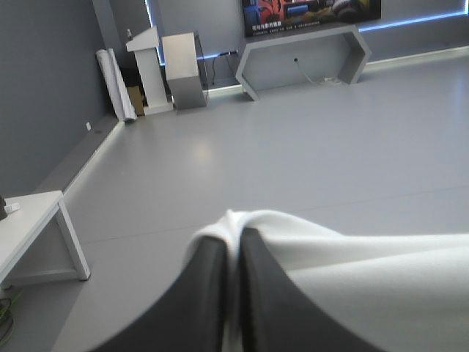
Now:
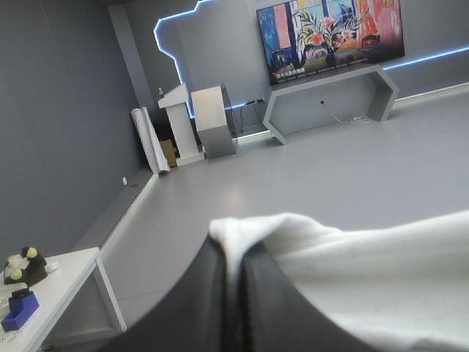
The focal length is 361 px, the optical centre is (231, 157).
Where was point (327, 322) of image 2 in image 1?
on the gripper
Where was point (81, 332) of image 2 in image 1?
[42, 273]
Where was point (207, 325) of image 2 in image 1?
on the gripper
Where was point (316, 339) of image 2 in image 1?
on the gripper
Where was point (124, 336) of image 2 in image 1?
on the gripper
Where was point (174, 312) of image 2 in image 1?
on the gripper
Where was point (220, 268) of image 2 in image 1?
on the gripper
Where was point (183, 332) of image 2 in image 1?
on the gripper
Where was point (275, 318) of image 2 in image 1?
on the gripper
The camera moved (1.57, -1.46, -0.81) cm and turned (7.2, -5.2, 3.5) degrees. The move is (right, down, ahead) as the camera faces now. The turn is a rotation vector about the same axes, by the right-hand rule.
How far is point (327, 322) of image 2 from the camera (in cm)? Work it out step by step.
Same point in image 1: it moves with the camera, so can't triangulate
Depth ≈ 6.8 cm
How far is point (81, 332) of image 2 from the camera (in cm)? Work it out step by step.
Same point in image 1: (42, 273)
Lens distortion: small
Without the rotation = (42, 273) rotated by (-7.2, 5.2, -3.5) degrees = (82, 330)
Shift in y = 330 - 332 = -2 px, too small to triangulate
Depth ≈ 196.6 cm
